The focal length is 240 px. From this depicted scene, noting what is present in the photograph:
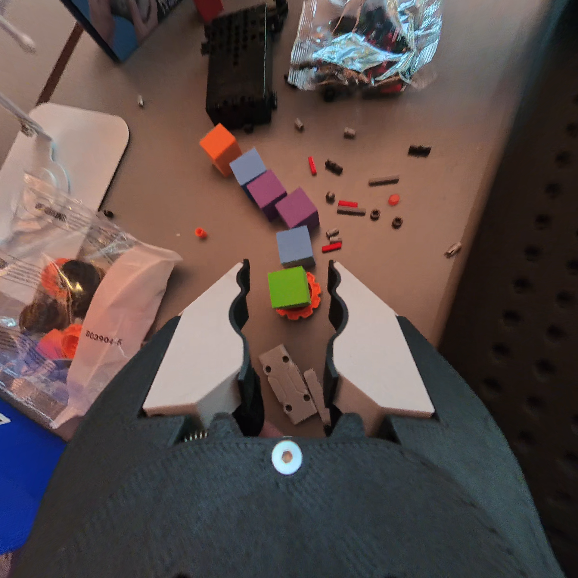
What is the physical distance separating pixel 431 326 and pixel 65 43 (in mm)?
549

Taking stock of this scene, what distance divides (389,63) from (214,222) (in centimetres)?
20.3

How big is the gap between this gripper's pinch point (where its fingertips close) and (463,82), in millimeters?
217

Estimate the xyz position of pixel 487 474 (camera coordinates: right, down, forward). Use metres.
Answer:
(0.041, 0.038, 0.050)

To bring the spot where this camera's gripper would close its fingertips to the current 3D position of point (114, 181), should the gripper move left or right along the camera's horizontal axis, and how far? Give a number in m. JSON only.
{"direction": "left", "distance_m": 0.190}

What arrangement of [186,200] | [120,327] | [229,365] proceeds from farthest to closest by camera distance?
[186,200], [120,327], [229,365]

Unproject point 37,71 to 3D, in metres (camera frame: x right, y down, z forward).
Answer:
(-0.334, -0.289, 0.322)

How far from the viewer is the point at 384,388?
0.218 feet

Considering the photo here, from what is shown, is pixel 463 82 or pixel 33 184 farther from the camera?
pixel 33 184

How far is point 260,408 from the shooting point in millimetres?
192

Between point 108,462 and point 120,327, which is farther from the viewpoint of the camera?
point 120,327

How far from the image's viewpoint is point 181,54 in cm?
27.3

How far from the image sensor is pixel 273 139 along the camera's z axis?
231mm

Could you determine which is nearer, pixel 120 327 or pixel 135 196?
pixel 120 327

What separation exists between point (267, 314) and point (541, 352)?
7.08 inches

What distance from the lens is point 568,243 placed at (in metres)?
0.150

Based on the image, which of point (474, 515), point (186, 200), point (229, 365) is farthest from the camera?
point (186, 200)

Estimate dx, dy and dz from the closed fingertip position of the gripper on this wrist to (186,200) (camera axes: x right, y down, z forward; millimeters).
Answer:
(-102, -72, 89)

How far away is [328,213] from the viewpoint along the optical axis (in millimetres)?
208

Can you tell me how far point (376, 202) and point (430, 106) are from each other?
0.094 m

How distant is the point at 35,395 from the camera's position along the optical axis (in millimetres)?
214

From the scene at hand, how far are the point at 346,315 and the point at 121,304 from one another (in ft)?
0.613

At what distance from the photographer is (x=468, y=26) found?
8.15 inches

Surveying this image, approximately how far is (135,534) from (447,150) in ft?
0.872

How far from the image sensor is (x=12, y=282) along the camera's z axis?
222mm

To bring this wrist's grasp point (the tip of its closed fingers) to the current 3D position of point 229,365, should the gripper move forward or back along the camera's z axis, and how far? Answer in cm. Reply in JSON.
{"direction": "back", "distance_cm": 7.9}

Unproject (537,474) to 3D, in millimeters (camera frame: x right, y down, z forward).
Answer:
(139, 104, 136)
